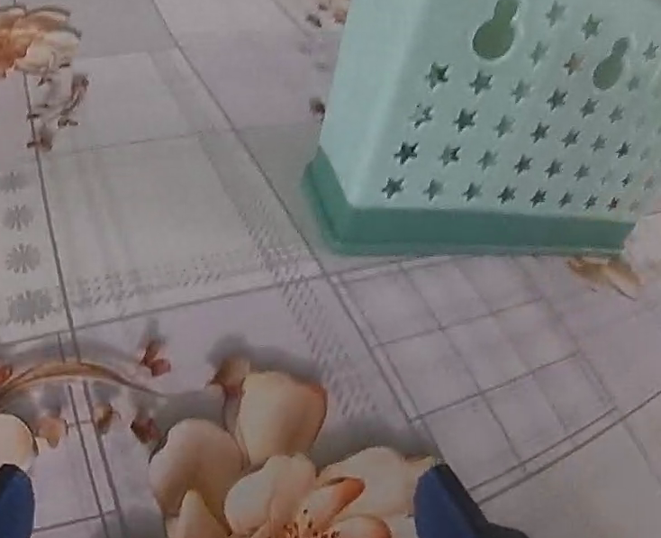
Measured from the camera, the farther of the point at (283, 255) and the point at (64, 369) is the point at (283, 255).
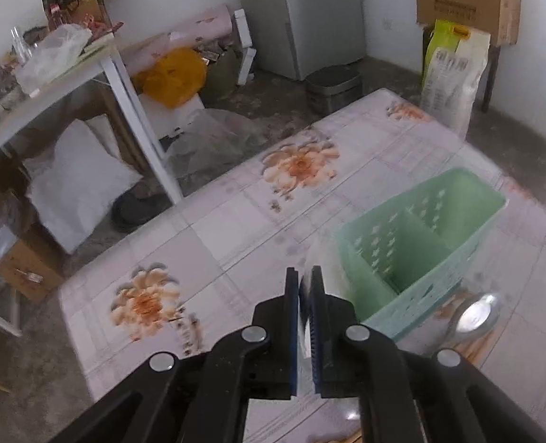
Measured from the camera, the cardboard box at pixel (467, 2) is 0.74 meters away.
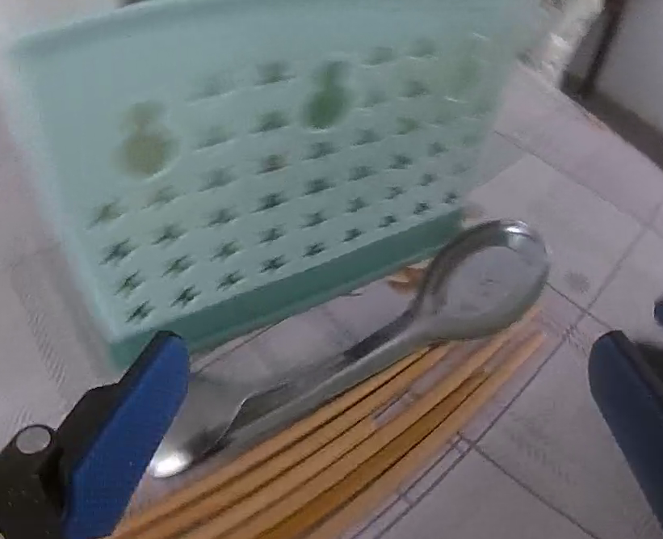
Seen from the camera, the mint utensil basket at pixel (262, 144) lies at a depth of 0.15 meters.
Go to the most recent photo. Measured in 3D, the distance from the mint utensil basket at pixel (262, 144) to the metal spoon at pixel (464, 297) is 0.11 meters.
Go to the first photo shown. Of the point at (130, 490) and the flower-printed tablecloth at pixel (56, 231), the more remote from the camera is the flower-printed tablecloth at pixel (56, 231).
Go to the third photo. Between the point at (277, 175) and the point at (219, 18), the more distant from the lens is the point at (277, 175).
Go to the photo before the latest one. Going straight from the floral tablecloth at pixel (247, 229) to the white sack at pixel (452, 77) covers 1.08 meters.
